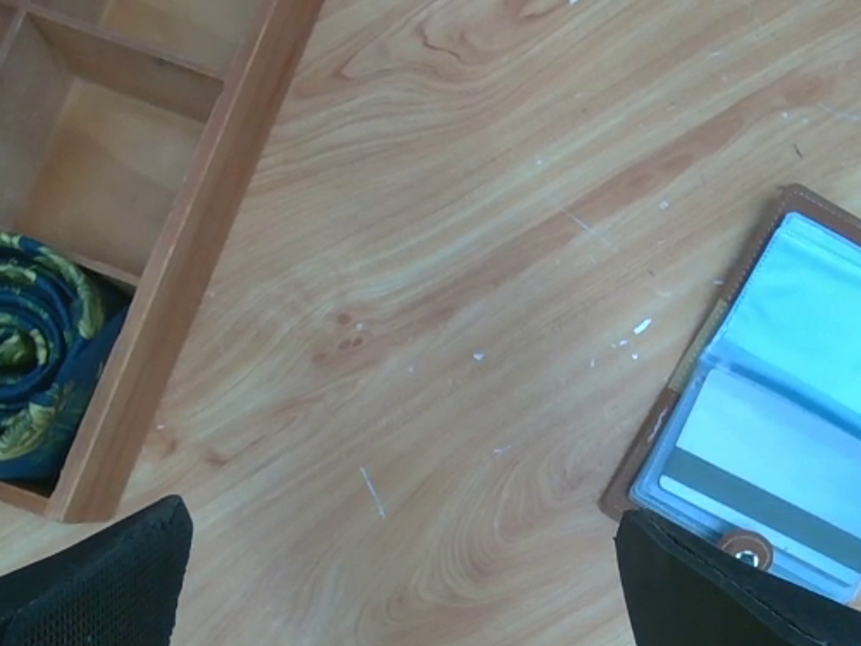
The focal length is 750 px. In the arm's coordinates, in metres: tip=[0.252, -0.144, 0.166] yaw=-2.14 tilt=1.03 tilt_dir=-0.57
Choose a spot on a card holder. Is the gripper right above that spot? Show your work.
Card holder: pixel (827, 369)
Going straight down, the gripper lands at: (411, 525)
Gap right in the picture ≈ 0.165 m
Gap up in the picture ≈ 0.064 m
Picture right, in the arm's axes = (cos(yaw), sin(yaw)) = (cos(-2.14), sin(-2.14)) = (-0.539, -0.842)
Picture up, in the arm's axes = (-sin(yaw), cos(yaw)) = (0.842, -0.539)
Move = gap right × picture right + gap up × picture up = 0.165 × (-0.539, -0.842) + 0.064 × (0.842, -0.539) = (-0.035, -0.173) m
Goal = tip + move = (0.252, -0.144) + (-0.035, -0.173) = (0.217, -0.317) m
Length of the move = √((-0.035)² + (-0.173)²) = 0.177 m
Lined up (within 0.02 m)? 0.177 ≥ 0.02, so no
